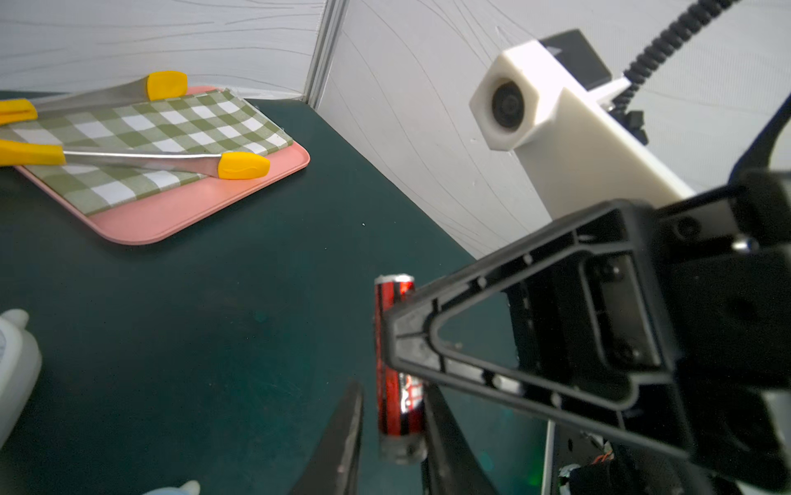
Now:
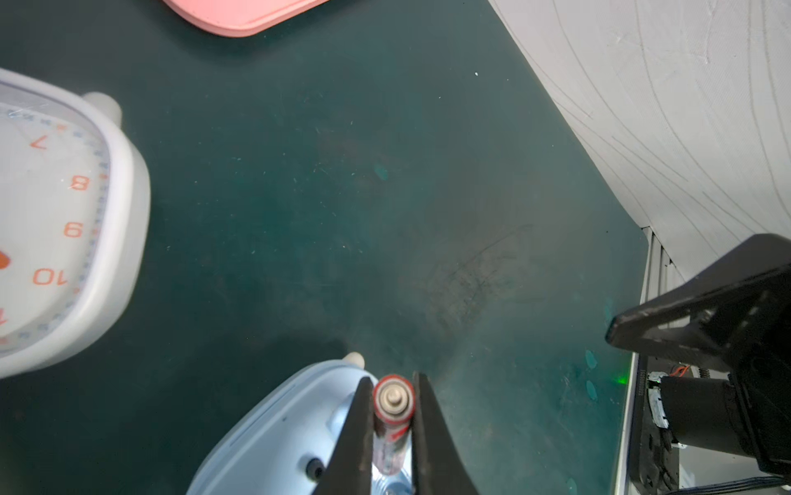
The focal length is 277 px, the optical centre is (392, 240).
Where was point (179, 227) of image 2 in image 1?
[61, 389]
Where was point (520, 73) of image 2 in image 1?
[410, 215]
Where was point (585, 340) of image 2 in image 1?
[482, 440]
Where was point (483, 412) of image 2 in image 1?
out of view
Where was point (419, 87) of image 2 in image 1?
[308, 245]
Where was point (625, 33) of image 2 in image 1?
[477, 180]
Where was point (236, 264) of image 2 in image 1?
[103, 414]
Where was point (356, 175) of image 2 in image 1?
[235, 323]
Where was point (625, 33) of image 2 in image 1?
[476, 180]
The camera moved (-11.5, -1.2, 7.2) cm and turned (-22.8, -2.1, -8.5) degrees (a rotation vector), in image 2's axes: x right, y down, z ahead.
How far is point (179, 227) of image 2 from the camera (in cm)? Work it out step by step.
Same point in image 1: (61, 389)
Lens distortion: small, but non-square pixels can throw off triangulation
Depth ≈ 13.5 cm
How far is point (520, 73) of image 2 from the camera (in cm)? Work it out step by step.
Same point in image 1: (410, 215)
Lens distortion: small, but non-square pixels can throw off triangulation
Depth ≈ 41.4 cm
